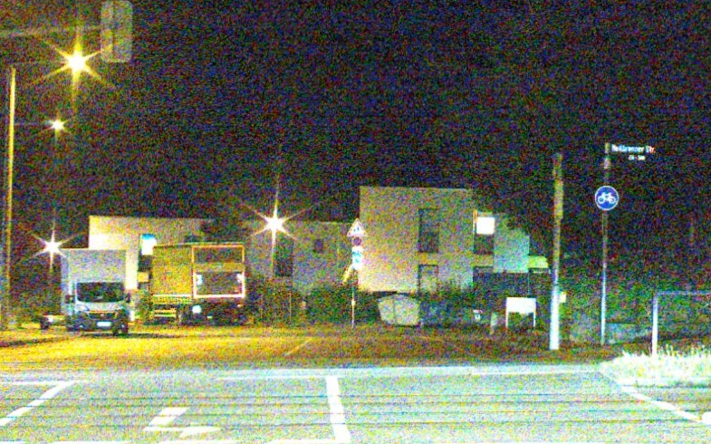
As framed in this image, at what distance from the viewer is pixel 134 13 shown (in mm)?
53130

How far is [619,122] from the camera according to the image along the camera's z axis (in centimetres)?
5853

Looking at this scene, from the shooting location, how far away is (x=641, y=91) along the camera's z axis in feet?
189

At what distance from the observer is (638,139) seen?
58.6 m

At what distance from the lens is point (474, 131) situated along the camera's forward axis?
7831cm

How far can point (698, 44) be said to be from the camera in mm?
57776

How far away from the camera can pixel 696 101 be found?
58.1 metres

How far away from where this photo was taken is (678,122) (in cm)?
5809
